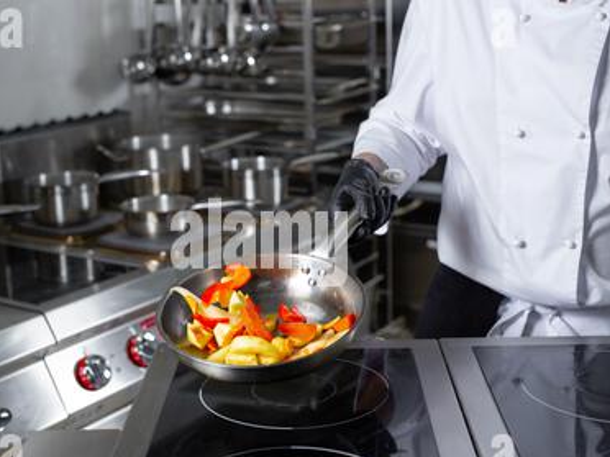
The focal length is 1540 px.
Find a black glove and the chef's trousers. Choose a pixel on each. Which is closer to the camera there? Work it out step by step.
Black glove: pixel (363, 197), depth ≈ 208.3 cm
Chef's trousers: pixel (456, 307), depth ≈ 231.5 cm
Comparison: 208.3 < 231.5
Answer: black glove
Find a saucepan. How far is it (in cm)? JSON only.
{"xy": [269, 297], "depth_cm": 197.4}
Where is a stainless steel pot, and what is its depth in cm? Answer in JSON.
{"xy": [163, 161], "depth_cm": 310.0}
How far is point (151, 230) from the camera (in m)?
2.758
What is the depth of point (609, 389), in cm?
180.0
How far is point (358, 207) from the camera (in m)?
2.080
